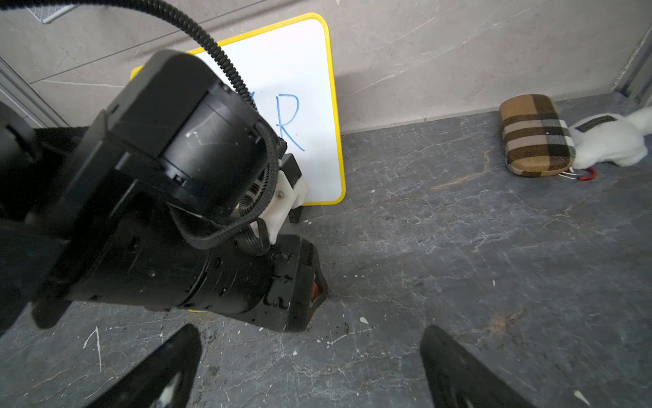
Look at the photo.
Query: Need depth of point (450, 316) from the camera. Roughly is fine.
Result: About 9 inches.
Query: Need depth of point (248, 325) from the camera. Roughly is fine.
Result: About 10 inches.
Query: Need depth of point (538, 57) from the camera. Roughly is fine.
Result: About 14 inches.
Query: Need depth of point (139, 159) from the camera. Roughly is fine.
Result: About 4 inches.
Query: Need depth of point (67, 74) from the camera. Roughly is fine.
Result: About 20 inches.
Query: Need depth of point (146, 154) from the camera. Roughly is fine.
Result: About 4 inches.
